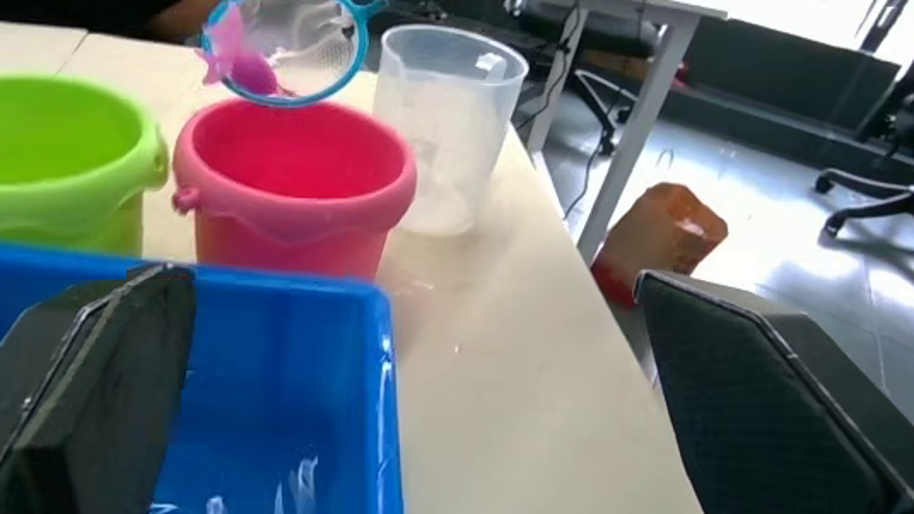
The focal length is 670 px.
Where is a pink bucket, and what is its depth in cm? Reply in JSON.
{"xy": [275, 210], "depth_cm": 26.5}
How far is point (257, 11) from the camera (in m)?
0.322
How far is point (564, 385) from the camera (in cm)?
35.5
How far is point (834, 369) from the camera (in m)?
0.066
